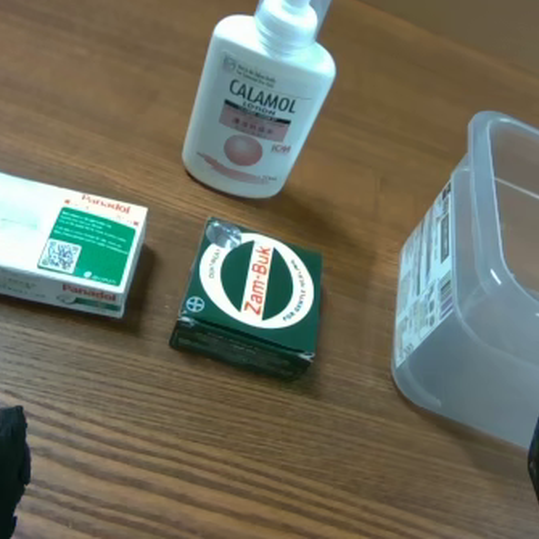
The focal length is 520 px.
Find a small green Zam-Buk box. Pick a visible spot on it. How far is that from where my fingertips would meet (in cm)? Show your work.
Where the fingertips would meet: at (277, 435), depth ≈ 9.5 cm
Small green Zam-Buk box: at (251, 304), depth ≈ 23.3 cm
Ahead = object depth - fingertip depth = 23.3 - 9.5 = 13.8 cm
Right of the fingertips ≈ -1.3 cm
Down from the fingertips ≈ -0.9 cm
Distance = √(ahead² + right² + down²) = √(13.8² + (-1.3)² + (-0.9)²) = 13.9 cm
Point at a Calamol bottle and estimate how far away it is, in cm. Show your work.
Pixel: (269, 69)
Opposite edges: (207, 60), (327, 91)
Apparent span = √((327 - 207)² + (91 - 60)²) = 124 px
Real span ≈ 6.0 cm
Distance = focal length · real span / apparent span = 520 · 6.0 / 124 = 25.2 cm
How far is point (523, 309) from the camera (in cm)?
18.5
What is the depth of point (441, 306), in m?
0.213
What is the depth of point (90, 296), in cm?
21.7
